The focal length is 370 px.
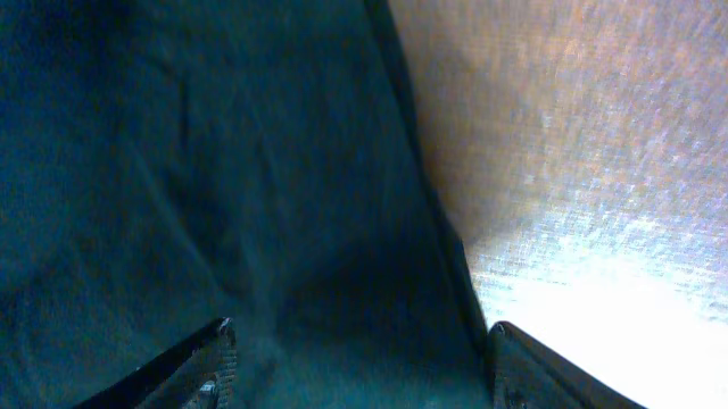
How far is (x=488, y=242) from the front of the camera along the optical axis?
0.403 ft

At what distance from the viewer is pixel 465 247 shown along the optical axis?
12.5cm

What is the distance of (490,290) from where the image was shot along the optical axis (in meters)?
0.125

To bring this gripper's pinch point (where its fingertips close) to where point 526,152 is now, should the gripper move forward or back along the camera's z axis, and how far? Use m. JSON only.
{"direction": "forward", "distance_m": 0.021}

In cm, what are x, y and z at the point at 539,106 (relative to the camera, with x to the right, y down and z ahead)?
(5.5, -3.0, 11.3)

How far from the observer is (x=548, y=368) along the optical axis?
0.067 meters

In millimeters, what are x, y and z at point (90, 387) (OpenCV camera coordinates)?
(-134, 92, 181)

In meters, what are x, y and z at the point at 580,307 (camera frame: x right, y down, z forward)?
(0.072, 0.034, 0.119)

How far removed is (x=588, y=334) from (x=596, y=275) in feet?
0.068

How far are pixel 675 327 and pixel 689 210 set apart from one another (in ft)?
0.122

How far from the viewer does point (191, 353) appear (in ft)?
0.238

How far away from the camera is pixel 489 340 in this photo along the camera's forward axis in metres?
0.095

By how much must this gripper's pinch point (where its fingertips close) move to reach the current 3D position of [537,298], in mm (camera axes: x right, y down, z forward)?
(59, -3, 27)

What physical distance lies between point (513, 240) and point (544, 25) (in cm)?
6.6

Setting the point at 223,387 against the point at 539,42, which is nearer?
the point at 223,387

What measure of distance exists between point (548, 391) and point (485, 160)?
71mm

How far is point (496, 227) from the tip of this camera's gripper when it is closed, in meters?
0.059

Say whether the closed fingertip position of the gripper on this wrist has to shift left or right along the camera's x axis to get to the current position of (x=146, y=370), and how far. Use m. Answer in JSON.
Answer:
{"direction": "left", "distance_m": 0.038}

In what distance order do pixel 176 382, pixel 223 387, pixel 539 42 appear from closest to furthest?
1. pixel 176 382
2. pixel 223 387
3. pixel 539 42

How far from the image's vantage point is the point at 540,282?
121 millimetres

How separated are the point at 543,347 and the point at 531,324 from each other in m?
0.055

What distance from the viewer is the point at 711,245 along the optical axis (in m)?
0.108

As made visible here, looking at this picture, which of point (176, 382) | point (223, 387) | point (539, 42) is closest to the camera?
point (176, 382)

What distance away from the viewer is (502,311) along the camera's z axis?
0.126 m

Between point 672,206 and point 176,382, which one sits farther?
point 672,206

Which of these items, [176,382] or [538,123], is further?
[538,123]
